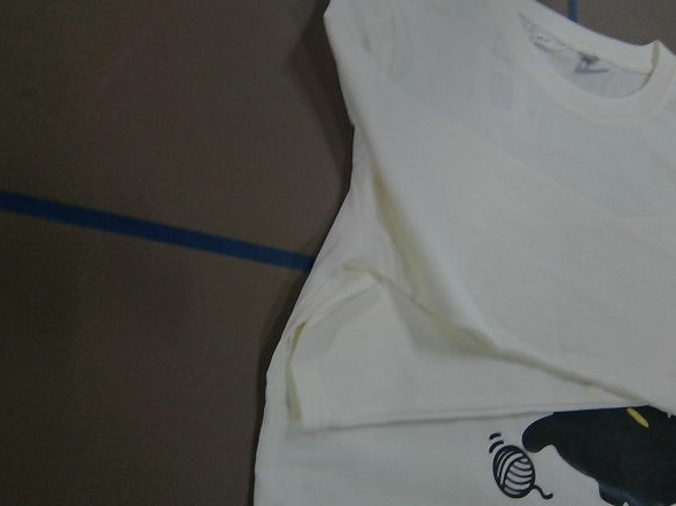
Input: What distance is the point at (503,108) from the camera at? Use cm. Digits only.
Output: 39.1
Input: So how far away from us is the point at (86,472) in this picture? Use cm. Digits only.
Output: 24.2
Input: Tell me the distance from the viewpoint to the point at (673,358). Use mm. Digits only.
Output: 397
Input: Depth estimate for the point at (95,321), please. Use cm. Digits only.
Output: 25.7
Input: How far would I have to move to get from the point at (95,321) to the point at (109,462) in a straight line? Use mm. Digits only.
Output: 65
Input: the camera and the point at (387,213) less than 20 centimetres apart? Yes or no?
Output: No.
